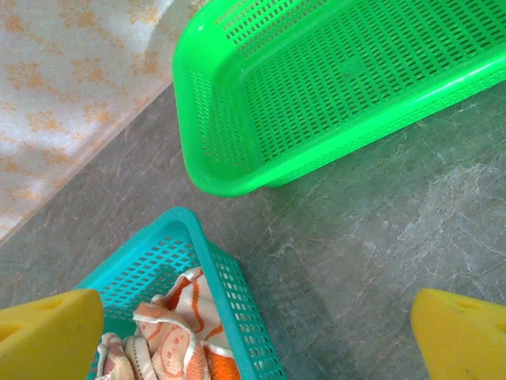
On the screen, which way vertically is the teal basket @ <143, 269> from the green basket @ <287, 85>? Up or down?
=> Down.
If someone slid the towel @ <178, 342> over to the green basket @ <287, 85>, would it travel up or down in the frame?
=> Up.
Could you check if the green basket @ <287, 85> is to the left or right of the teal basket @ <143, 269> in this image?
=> Right.
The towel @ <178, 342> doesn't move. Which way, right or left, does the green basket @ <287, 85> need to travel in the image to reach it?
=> Left.
